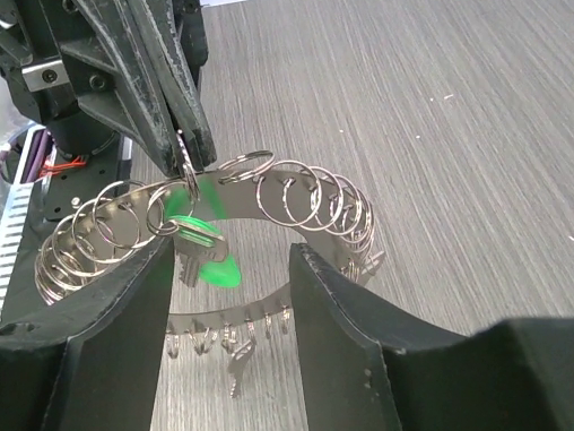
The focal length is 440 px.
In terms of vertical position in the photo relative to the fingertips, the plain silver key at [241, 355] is further down.
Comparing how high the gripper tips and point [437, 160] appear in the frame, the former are lower.
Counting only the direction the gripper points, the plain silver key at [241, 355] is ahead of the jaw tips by 1.4 inches.
